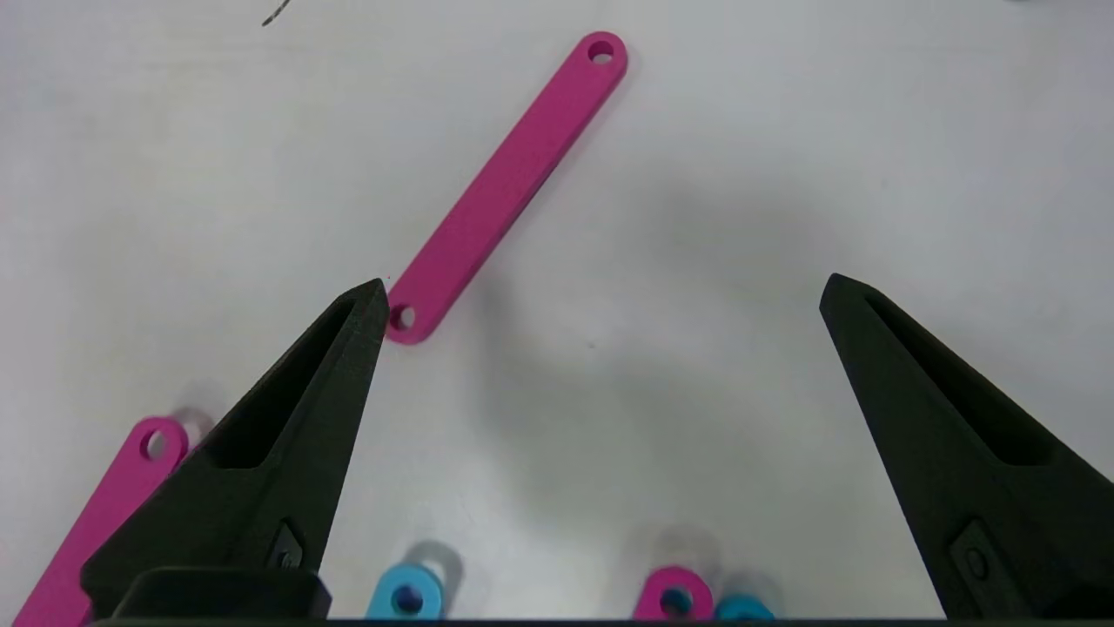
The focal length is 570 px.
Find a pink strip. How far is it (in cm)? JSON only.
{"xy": [527, 155], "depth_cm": 18.9}
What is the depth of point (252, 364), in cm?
19.3
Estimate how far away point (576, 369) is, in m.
0.18
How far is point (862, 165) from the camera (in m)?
0.19
